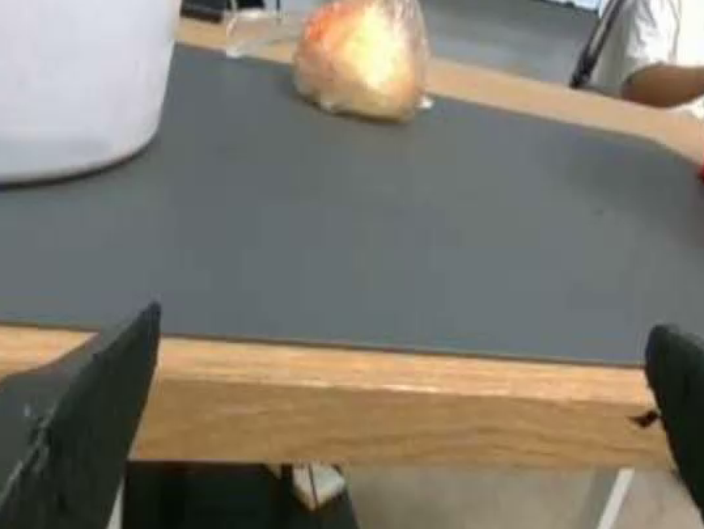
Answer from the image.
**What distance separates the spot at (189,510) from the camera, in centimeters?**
117 centimeters

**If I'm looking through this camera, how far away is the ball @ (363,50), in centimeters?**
44 centimeters

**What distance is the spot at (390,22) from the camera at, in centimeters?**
45 centimeters

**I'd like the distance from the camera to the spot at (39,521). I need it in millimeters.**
80 millimeters

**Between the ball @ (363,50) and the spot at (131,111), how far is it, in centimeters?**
21 centimeters

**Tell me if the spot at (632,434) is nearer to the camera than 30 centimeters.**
Yes

